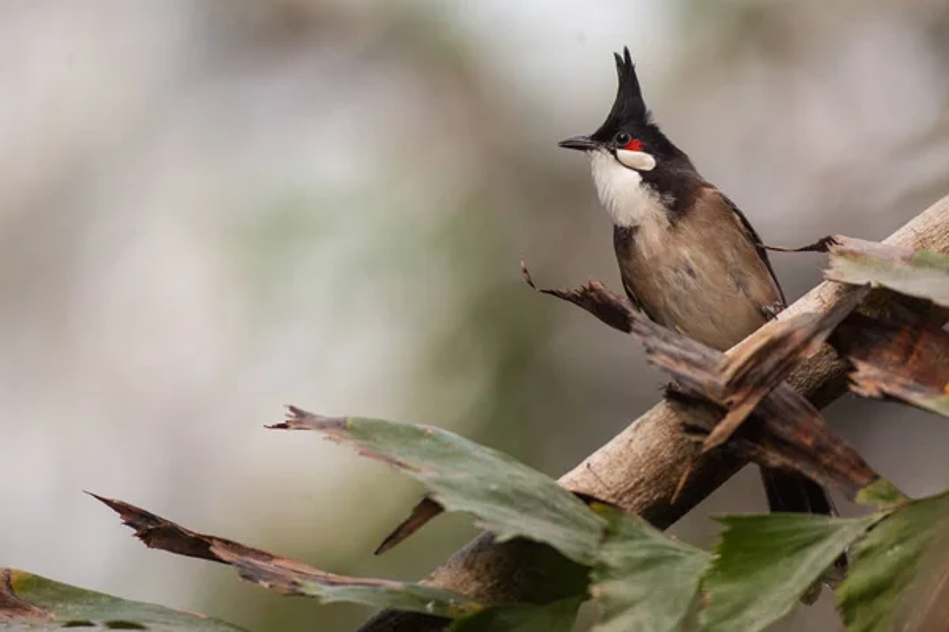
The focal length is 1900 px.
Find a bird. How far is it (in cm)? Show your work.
Location: (685, 247)
Edge pixels: (616, 54), (818, 512)
Apparent span = sqrt((818 - 616)^2 + (512 - 54)^2) = 501 px
Physical span: about 18.0 cm
Distance from the camera = focal length * physical span / apparent span = 1900 * 18.0 / 501 = 68.3 cm
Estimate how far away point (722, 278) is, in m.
0.675
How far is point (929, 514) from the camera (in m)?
0.354
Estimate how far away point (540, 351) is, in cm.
71.1
